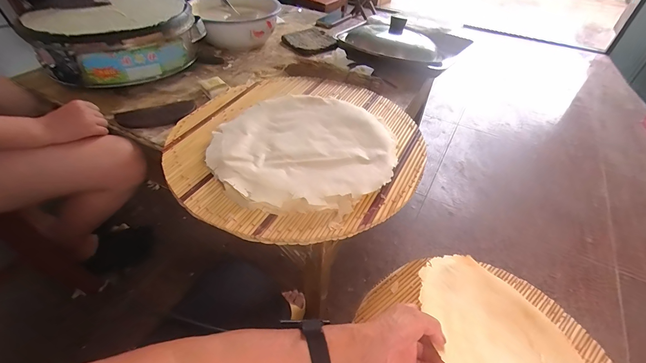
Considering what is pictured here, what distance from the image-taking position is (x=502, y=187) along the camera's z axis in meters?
1.314

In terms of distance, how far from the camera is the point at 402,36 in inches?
38.80

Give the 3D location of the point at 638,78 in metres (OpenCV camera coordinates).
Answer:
(1.835, -0.600, 1.818)

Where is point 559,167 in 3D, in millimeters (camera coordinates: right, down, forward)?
(1056, -61, 1394)

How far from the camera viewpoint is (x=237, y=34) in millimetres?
1195

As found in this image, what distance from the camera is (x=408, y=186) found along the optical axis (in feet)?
1.820

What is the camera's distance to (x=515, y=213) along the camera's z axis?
3.911 ft

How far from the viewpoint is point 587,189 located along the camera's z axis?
1.268 meters

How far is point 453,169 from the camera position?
4.578 ft

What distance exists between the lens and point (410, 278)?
651 millimetres

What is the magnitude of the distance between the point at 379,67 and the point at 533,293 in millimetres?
744

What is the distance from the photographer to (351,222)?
494mm

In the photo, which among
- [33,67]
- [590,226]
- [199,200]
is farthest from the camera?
[590,226]

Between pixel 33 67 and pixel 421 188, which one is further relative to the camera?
pixel 421 188

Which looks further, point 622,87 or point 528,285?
point 622,87

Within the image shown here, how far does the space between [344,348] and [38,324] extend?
94.4cm

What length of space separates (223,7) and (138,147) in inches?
48.20

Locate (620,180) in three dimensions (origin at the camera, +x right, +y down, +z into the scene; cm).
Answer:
(126.1, -0.3, 132.6)

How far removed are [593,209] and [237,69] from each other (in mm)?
1430

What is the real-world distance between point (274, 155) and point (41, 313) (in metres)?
0.787

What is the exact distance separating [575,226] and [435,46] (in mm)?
822

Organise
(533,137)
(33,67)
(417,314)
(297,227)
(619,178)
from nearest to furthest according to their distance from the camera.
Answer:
(417,314)
(297,227)
(33,67)
(619,178)
(533,137)

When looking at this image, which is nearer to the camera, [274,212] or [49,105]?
[274,212]
